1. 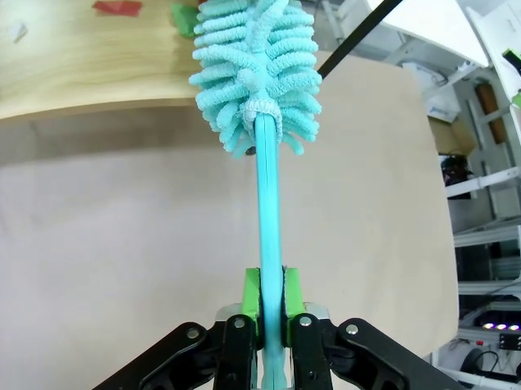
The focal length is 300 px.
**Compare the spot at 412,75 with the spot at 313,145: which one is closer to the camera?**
The spot at 313,145.

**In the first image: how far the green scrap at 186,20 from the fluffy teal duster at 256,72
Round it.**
0.18 m.

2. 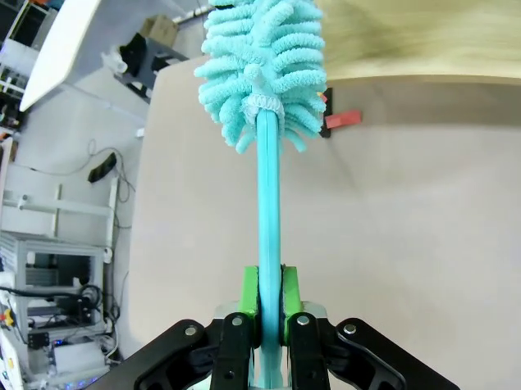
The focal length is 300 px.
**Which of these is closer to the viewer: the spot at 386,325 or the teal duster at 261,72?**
The teal duster at 261,72.

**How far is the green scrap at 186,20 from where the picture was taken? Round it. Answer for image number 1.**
0.25 m.

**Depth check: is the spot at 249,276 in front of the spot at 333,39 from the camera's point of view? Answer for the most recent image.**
Yes.

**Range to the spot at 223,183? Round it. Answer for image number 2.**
0.50 m.

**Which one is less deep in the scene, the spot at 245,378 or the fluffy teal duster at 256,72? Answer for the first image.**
The spot at 245,378.

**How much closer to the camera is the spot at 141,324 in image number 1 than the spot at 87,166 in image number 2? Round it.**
1.90 m.

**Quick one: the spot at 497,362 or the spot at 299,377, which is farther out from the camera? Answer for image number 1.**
The spot at 497,362.

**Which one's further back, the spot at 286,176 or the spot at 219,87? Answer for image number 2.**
The spot at 286,176.

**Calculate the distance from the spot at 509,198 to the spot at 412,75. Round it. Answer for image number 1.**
2.39 m.

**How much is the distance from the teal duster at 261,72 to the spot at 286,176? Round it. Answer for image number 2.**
0.33 m.

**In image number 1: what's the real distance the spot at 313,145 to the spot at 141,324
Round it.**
0.36 m.

